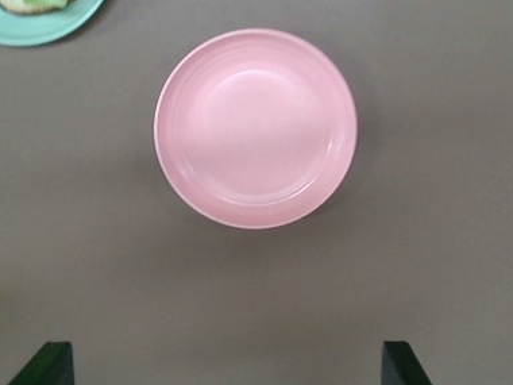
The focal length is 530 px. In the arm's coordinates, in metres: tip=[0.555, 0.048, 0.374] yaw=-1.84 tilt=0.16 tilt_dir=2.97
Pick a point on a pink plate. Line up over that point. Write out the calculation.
Pink plate: pixel (255, 116)
Going straight down, the gripper lands at: (245, 125)
Error right in the picture ≈ 0.010 m
Error up in the picture ≈ 0.009 m
Picture right, in the arm's axes = (cos(yaw), sin(yaw)) = (cos(-1.84), sin(-1.84)) = (-0.266, -0.964)
Picture up, in the arm's axes = (-sin(yaw), cos(yaw)) = (0.964, -0.266)
Move = error right × picture right + error up × picture up = 0.010 × (-0.266, -0.964) + 0.009 × (0.964, -0.266) = (0.006, -0.012) m
Target = tip + move = (0.555, 0.048) + (0.006, -0.012) = (0.561, 0.036) m
Length of the move = √(0.006² + (-0.012)²) = 0.013 m
Lined up already (within 0.02 m)? 0.013 < 0.02, so yes
